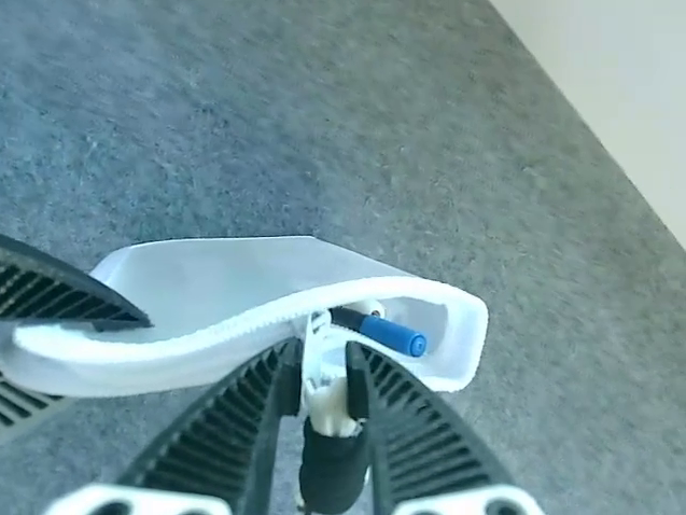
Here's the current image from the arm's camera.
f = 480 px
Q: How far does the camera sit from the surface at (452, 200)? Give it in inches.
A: Its depth is about 14.0 inches.
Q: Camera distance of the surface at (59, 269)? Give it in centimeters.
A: It's 12.6 centimeters away.
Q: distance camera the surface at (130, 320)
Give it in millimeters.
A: The camera is 152 millimeters from the surface at (130, 320).
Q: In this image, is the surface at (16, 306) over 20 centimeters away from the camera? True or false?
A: false
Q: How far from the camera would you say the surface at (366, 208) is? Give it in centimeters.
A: Close to 33.4 centimeters.
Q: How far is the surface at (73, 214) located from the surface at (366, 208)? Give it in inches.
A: Best guess: 7.0 inches.
